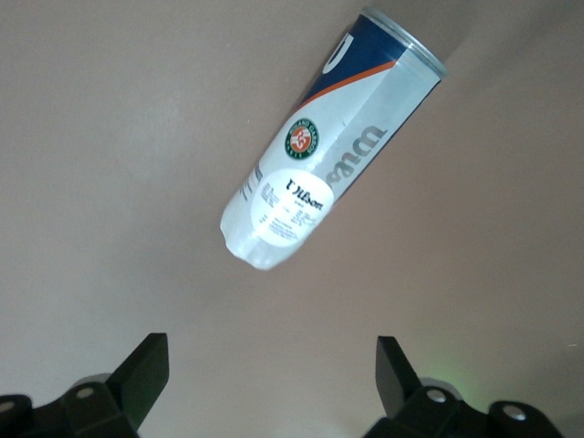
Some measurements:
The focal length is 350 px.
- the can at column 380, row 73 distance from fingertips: 18.3 cm
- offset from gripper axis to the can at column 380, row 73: 6.5 cm right and 15.3 cm up
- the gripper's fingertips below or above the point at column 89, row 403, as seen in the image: above
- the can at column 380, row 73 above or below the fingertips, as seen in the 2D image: above
